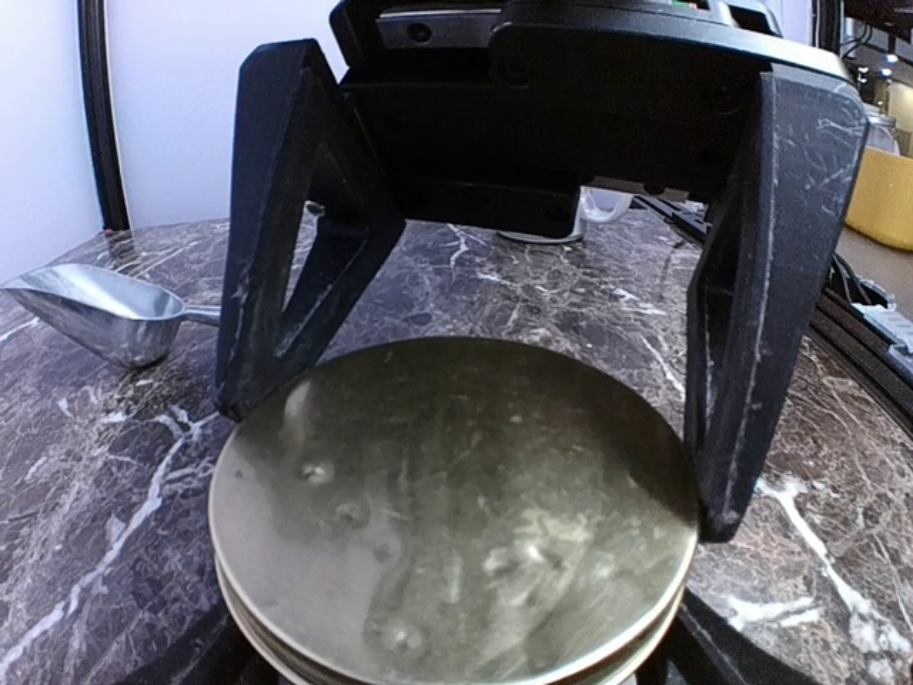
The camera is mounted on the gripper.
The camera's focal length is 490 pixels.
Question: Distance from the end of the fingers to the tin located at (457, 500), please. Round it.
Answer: It's 0.04 meters.

